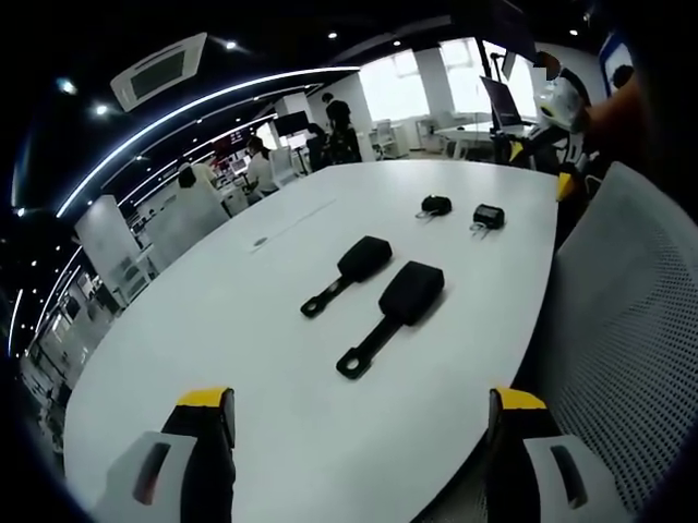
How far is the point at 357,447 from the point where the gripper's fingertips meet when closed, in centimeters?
9.5

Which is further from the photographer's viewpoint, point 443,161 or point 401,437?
point 443,161

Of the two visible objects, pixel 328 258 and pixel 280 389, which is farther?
pixel 328 258

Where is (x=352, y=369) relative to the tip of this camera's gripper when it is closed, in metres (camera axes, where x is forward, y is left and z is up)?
(0.100, 0.011, -0.032)

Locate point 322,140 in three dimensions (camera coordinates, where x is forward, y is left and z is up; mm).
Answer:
(2609, 495, 1811)

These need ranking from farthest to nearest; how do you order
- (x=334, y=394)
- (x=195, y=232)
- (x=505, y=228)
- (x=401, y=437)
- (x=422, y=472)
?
1. (x=195, y=232)
2. (x=505, y=228)
3. (x=334, y=394)
4. (x=401, y=437)
5. (x=422, y=472)

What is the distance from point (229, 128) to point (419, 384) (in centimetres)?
691.1

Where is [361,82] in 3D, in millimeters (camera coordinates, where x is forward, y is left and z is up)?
(3783, -29, 4378)

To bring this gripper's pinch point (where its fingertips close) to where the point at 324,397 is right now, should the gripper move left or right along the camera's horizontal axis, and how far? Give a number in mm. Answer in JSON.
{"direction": "left", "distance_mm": 39}

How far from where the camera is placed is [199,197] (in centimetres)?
99.3

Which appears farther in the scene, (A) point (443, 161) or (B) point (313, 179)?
(B) point (313, 179)

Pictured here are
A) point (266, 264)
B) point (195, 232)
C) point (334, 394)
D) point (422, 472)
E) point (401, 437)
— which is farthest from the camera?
point (195, 232)

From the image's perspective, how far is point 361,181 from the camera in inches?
29.25

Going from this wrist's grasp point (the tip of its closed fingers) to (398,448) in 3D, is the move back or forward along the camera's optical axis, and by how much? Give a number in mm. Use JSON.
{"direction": "forward", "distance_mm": 34}

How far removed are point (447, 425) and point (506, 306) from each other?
0.145m

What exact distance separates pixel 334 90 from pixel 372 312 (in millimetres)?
6183

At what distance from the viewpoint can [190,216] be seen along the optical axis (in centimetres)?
96.7

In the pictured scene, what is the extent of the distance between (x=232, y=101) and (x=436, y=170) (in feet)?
18.428

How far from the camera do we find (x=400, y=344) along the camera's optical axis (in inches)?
9.04

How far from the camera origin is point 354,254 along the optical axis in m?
0.332

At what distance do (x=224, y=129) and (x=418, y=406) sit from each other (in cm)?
694.0

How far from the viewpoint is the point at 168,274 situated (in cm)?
69.1

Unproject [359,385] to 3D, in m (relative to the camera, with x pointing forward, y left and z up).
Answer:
(0.207, 0.001, -0.103)

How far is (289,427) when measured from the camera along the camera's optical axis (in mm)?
184

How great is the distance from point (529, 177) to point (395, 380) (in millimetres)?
656

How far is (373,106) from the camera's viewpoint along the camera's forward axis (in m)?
4.061

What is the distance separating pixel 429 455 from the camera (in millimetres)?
137
